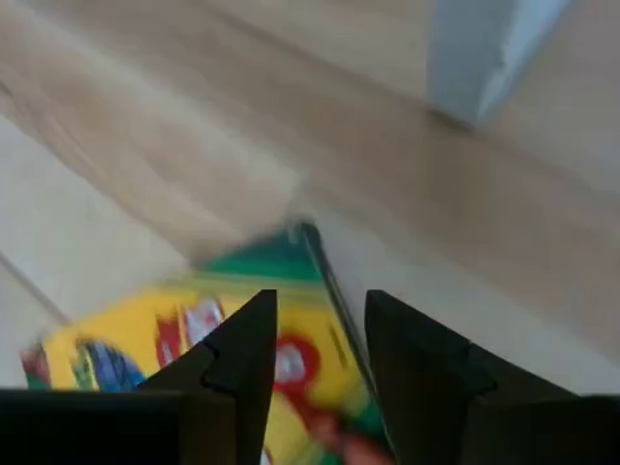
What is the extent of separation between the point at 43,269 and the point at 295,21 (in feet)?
0.426

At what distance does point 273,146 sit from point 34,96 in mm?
111

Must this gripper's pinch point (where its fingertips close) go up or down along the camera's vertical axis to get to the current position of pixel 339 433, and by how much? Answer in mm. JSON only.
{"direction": "down", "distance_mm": 34}

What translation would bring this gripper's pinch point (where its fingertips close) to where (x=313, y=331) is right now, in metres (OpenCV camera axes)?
(-0.003, 0.009, 0.010)

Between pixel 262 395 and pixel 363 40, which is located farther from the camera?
pixel 363 40

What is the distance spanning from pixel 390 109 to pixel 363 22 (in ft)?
0.104

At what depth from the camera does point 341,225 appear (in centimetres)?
12.9

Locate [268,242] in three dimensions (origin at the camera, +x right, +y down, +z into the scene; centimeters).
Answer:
(-1.3, 0.3, 13.2)

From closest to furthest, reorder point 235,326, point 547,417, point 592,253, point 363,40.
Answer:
point 547,417 → point 235,326 → point 592,253 → point 363,40

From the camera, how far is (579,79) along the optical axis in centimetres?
11.9

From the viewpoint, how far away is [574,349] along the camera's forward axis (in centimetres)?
11.0

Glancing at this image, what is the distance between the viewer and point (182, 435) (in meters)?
0.038

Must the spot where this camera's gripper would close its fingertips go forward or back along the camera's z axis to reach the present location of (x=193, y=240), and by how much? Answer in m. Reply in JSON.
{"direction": "forward", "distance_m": 0.030}

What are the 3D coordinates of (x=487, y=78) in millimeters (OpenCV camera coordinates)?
(51, -44, 124)

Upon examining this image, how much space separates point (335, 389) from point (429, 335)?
45 millimetres

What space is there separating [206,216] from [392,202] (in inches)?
2.40

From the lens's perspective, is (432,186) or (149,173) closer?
(432,186)

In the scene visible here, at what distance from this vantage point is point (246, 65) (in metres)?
0.145

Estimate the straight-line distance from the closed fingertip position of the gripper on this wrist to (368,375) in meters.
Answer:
0.025

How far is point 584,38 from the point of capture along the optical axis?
0.120 m

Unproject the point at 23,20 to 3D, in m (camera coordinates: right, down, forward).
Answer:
(-0.126, -0.093, 0.176)

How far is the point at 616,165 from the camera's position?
11.4 centimetres

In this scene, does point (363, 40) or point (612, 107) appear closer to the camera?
point (612, 107)

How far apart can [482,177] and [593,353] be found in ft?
0.171

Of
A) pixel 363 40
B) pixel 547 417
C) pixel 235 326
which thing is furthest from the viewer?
pixel 363 40

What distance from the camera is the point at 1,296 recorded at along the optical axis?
6.16 inches

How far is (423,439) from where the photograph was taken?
74 millimetres
